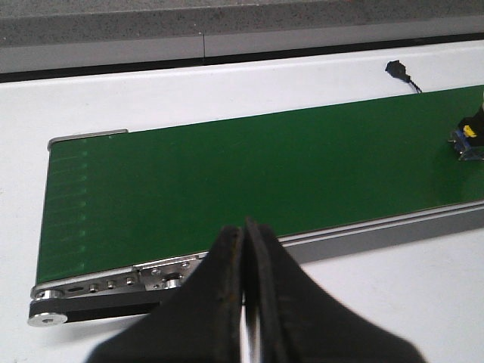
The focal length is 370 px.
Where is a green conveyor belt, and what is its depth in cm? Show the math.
Pixel: (147, 196)
Edges: (44, 213), (447, 136)
Span in pixels = √((447 - 44)² + (213 - 136)²) = 410 px
True span ≈ 40.7 cm
Depth = focal length × true span / span in pixels = 370 × 40.7 / 410 = 36.7 cm
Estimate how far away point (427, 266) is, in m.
0.386
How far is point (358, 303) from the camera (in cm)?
36.0
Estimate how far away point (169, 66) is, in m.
0.564
